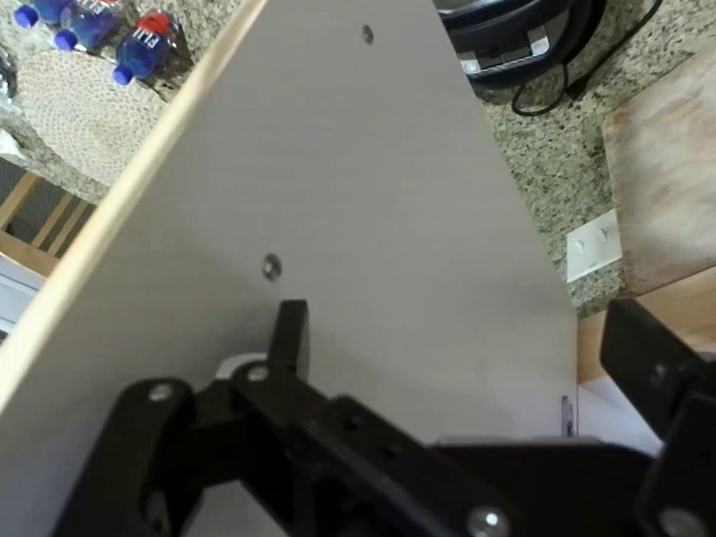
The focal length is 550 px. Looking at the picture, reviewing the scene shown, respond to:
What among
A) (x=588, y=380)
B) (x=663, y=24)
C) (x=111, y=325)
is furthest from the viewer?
(x=663, y=24)

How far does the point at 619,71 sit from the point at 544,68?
1.032 ft

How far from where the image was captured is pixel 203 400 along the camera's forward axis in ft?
0.375

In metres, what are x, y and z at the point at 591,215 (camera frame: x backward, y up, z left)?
(-1.005, 0.097, -0.429)

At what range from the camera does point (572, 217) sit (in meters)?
1.054

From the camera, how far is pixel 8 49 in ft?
3.160

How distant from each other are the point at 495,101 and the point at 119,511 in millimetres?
1040

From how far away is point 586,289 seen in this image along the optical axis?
0.927m

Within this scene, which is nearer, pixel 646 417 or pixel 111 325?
pixel 111 325

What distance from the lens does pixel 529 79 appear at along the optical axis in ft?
2.337

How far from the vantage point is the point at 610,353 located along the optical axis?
0.158 meters

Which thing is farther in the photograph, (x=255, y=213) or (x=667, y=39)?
(x=667, y=39)

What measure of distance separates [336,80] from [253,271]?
0.081m

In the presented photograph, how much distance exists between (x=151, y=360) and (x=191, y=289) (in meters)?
0.020

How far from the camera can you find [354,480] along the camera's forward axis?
0.269 ft

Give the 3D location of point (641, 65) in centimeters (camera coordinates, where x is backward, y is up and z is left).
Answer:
(-90.7, 33.6, -46.8)

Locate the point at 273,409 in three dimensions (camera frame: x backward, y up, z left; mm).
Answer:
(-102, -27, 16)

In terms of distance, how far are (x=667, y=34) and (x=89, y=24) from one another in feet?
2.973

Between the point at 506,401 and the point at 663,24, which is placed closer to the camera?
the point at 506,401

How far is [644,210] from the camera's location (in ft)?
2.746

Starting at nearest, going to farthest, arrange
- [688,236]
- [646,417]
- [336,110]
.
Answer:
[646,417] → [336,110] → [688,236]

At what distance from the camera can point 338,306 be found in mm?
182

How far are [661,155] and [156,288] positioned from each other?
90.9 centimetres
